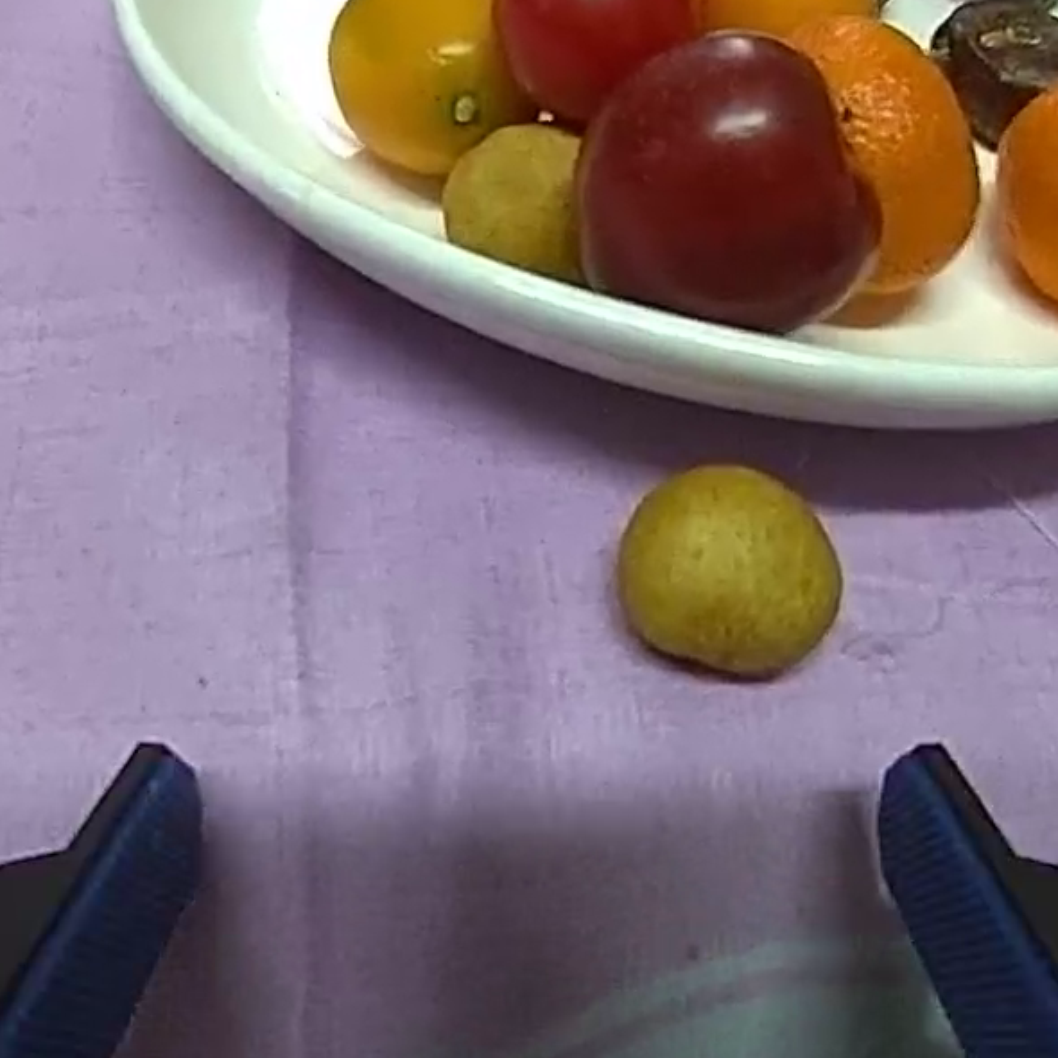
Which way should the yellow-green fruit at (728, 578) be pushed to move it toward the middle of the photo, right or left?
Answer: left
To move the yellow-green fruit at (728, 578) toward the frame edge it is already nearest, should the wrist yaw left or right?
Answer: left
